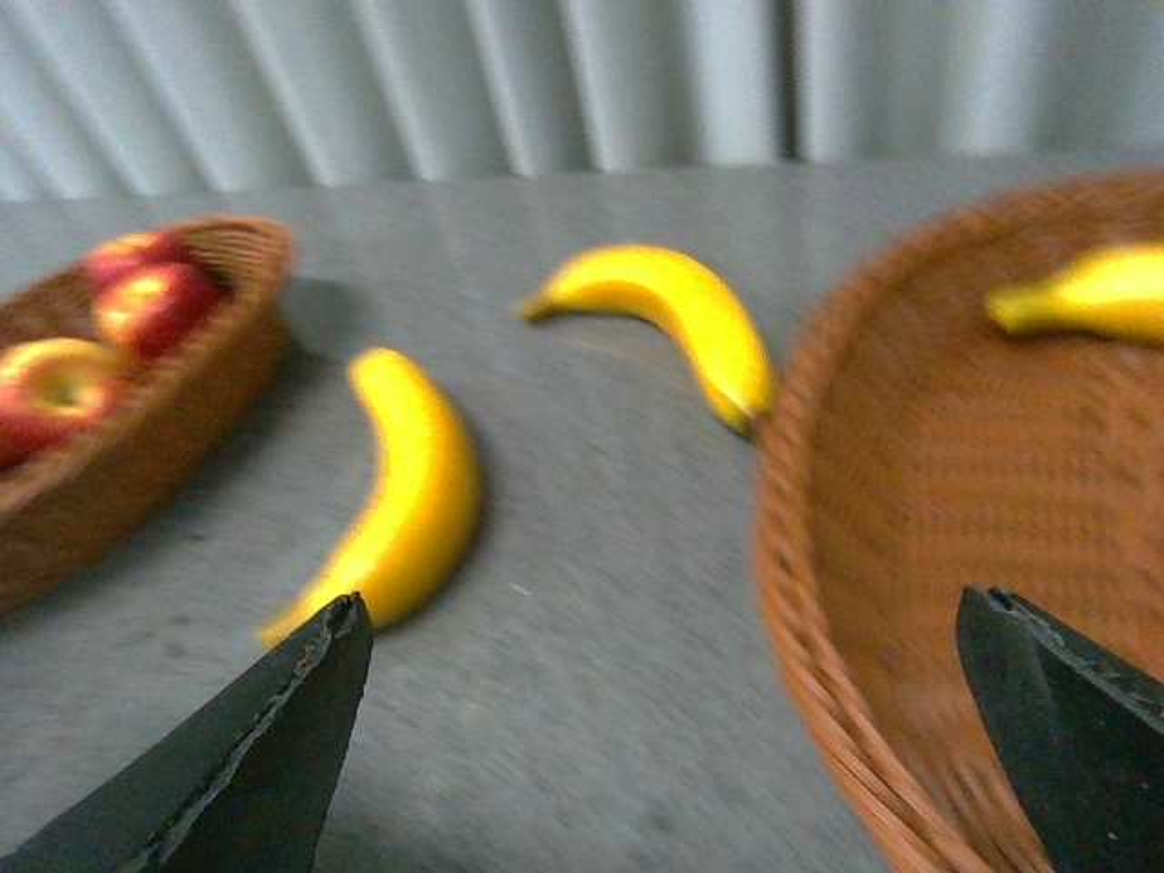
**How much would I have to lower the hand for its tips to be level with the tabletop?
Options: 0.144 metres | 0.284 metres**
0.144 metres

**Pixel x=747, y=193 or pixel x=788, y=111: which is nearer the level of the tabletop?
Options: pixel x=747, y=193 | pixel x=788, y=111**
pixel x=747, y=193

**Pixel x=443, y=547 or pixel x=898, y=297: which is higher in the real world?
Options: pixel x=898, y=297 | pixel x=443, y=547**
pixel x=898, y=297

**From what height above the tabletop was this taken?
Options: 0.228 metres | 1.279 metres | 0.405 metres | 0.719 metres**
0.228 metres

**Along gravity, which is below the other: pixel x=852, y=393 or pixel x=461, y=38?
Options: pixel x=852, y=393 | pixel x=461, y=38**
pixel x=852, y=393

